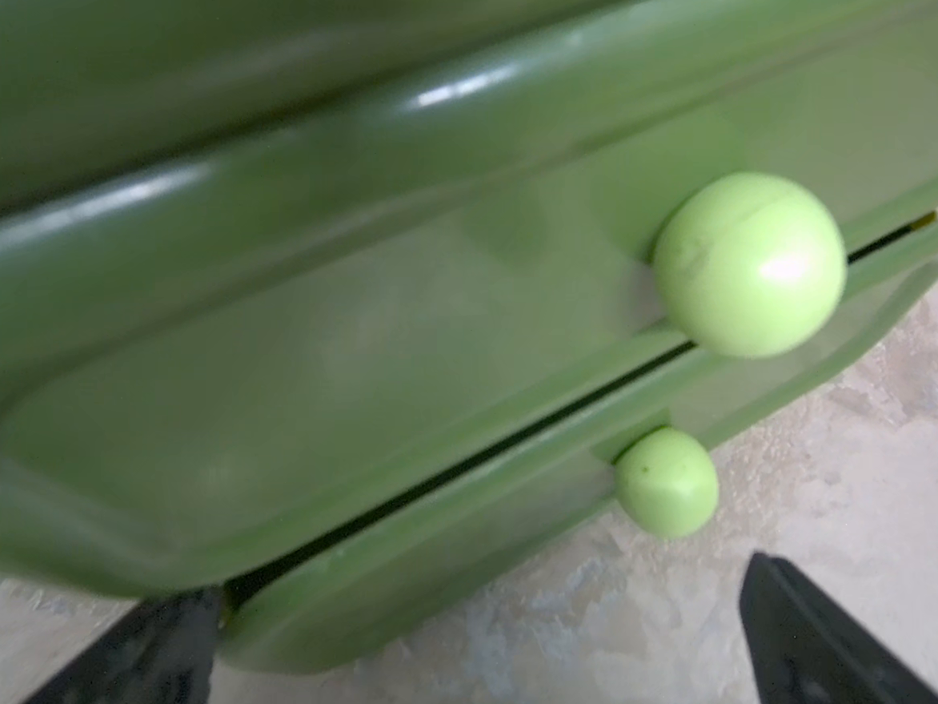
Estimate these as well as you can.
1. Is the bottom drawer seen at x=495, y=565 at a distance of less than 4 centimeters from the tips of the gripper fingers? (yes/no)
no
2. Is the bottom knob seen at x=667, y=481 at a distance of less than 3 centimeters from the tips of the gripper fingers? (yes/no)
no
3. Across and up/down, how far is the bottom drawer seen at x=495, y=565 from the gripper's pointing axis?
right 0.1 centimeters, then down 4.0 centimeters
